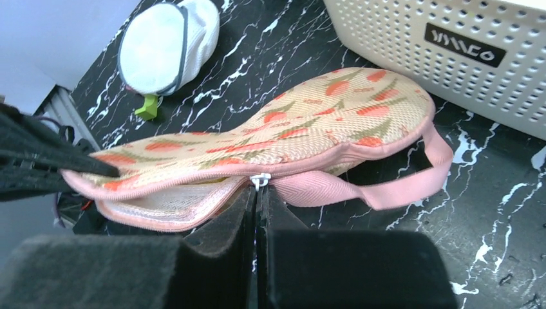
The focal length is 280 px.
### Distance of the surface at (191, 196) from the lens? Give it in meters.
roughly 0.153 meters

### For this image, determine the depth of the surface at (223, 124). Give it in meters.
roughly 0.413 meters

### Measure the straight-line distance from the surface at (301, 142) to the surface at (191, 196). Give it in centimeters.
roughly 6.9 centimeters

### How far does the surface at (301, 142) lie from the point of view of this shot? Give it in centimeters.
roughly 16.3 centimeters

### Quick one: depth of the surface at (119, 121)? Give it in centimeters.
roughly 52.3 centimeters

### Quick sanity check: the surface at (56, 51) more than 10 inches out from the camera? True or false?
true

